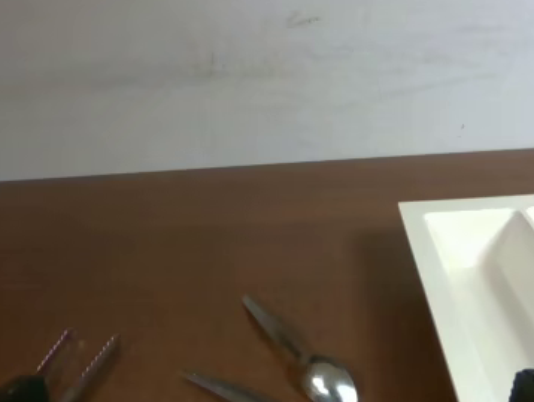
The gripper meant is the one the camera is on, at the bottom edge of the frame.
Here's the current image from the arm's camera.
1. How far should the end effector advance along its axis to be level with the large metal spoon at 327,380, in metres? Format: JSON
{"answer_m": 0.155}
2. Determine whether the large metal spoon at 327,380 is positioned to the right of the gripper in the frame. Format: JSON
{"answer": true}
